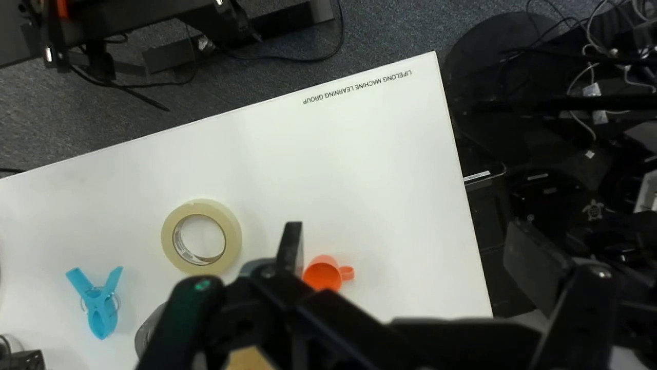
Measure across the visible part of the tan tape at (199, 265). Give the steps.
Real span ≈ 12.0 cm
Opposite edges: (161, 236), (241, 236)
Span in pixels = 241 − 161 = 80 px
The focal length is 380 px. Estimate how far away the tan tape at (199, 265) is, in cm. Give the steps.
Depth = focal length × real span ÷ span in pixels = 380 × 12.0 ÷ 80 = 57.0 cm
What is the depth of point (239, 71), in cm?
129.2
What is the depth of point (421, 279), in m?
0.608
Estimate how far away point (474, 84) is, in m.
1.255
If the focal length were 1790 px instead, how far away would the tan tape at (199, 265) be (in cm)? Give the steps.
Depth = focal length × real span ÷ span in pixels = 1790 × 12.0 ÷ 80 = 268.5 cm
